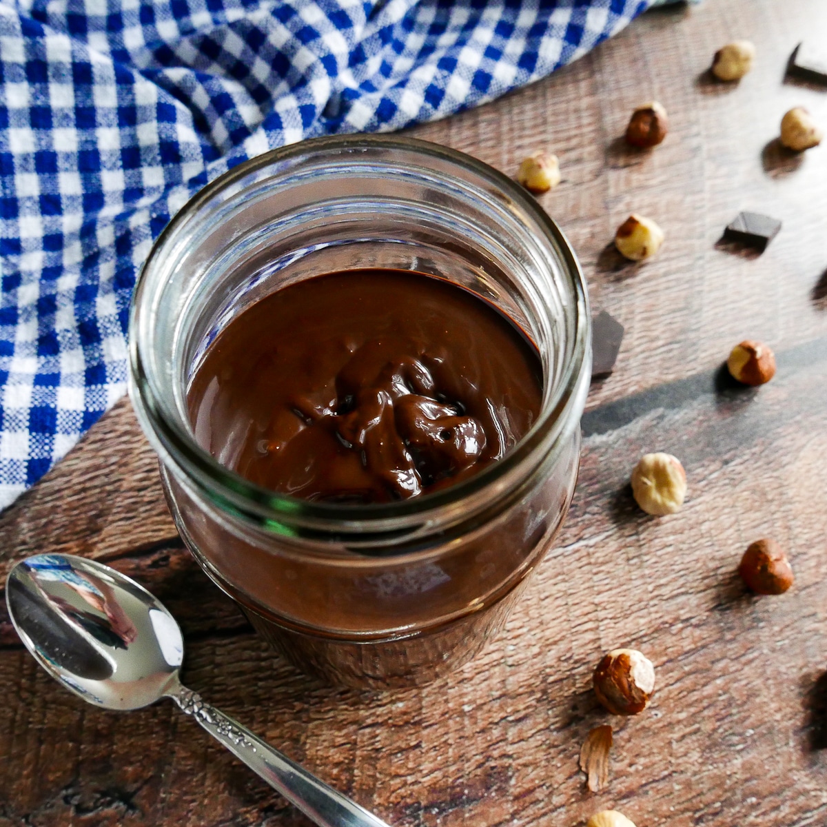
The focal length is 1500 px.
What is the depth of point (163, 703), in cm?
34.9
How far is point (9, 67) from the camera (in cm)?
41.7
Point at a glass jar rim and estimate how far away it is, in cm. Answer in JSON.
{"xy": [360, 514], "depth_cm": 26.1}
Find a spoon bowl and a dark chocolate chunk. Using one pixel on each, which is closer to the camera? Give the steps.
Spoon bowl: pixel (95, 630), depth ≈ 34.9 cm
Dark chocolate chunk: pixel (604, 343), depth ≈ 38.9 cm
Depths: 34.9 < 38.9
Closer: spoon bowl
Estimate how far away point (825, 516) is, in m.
0.375
